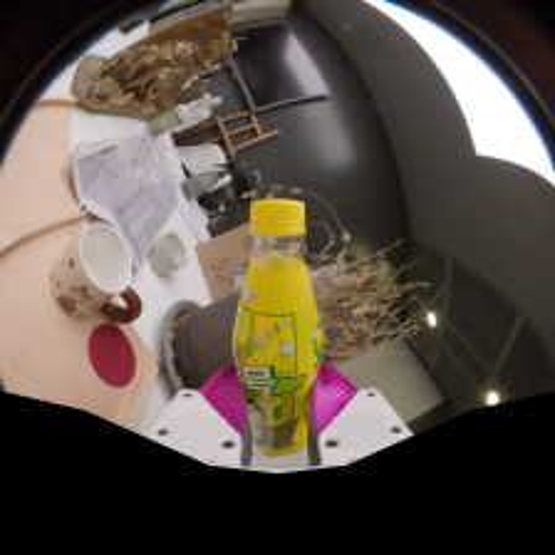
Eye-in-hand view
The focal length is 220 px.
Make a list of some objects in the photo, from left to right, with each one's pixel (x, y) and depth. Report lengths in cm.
dark red coaster: [112, 358]; 21.6 cm
paper sheet: [122, 182]; 33.2 cm
glass cup: [167, 253]; 39.1 cm
clear plastic bottle: [182, 117]; 47.1 cm
small wooden easel: [216, 122]; 180.0 cm
cardboard box: [221, 258]; 66.7 cm

